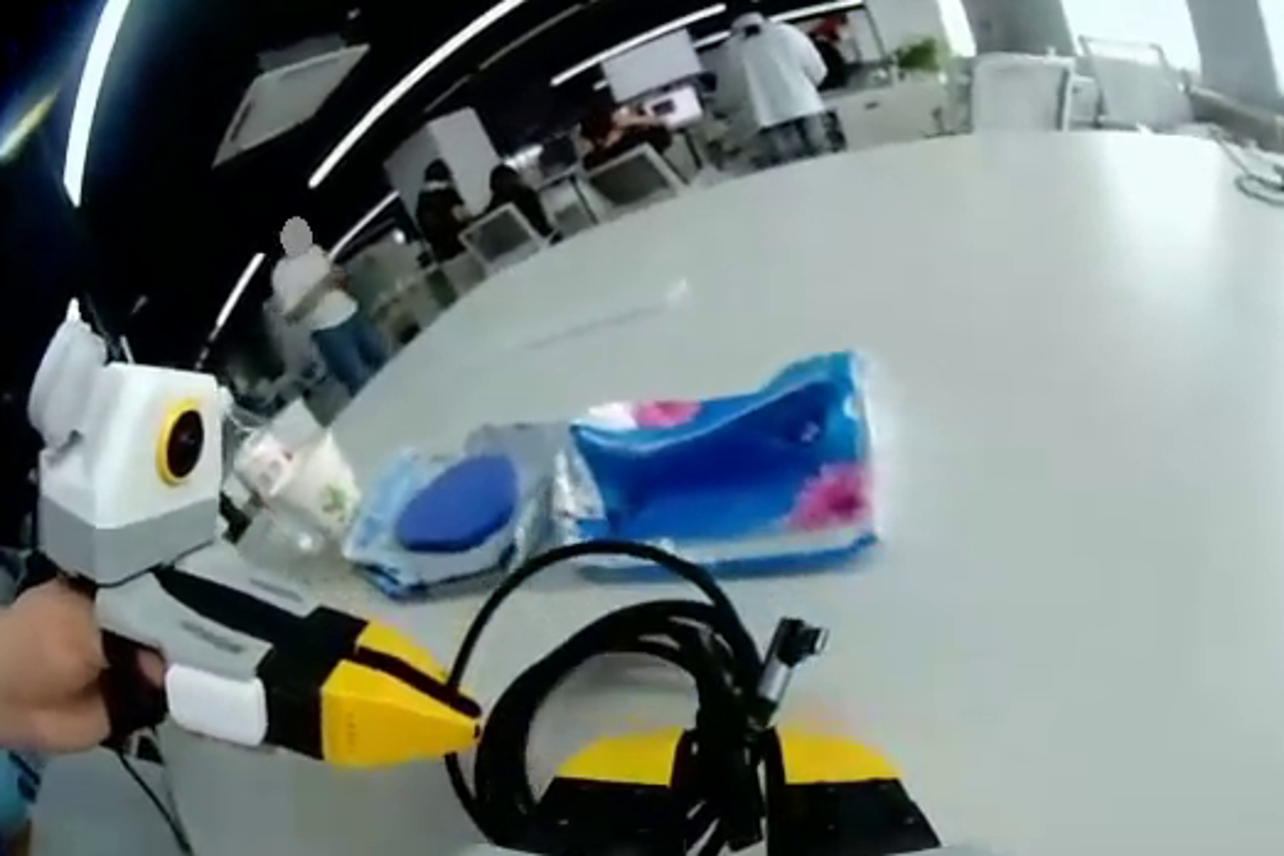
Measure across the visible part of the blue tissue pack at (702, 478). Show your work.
Physical size ~ 13.4 cm
Edge pixels: (553, 500), (870, 454)
Size in the image = sqrt((870 - 553)**2 + (500 - 454)**2) = 320 px
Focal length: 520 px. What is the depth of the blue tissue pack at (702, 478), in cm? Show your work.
Distance = focal length * physical size / size in the image = 520 * 13.4 / 320 = 21.8 cm
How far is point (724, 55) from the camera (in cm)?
197.7
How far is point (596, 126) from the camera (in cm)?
206.1
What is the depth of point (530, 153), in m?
3.29
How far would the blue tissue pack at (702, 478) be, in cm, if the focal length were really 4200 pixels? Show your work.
Distance = focal length * physical size / size in the image = 4200 * 13.4 / 320 = 175.9 cm
